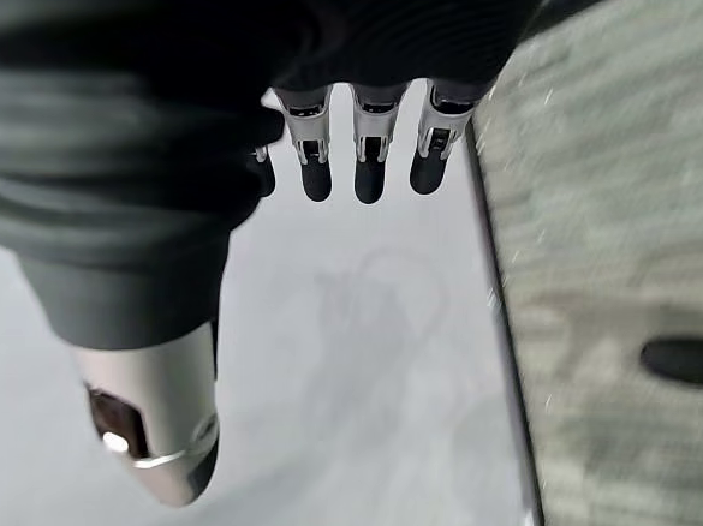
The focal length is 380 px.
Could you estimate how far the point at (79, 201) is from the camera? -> The point at (79, 201) appears at a camera distance of 4.8 centimetres.
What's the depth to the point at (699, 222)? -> The point at (699, 222) has a depth from the camera of 54.4 centimetres.
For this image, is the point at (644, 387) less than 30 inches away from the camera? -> yes
